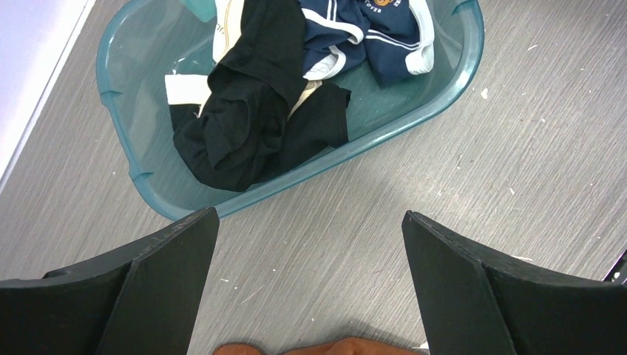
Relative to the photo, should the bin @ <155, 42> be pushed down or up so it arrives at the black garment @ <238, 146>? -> down
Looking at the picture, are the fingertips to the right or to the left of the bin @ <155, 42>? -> right
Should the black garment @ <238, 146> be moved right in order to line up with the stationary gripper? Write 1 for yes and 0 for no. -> 1
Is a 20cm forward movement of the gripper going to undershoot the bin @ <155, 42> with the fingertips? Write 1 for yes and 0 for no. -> 1
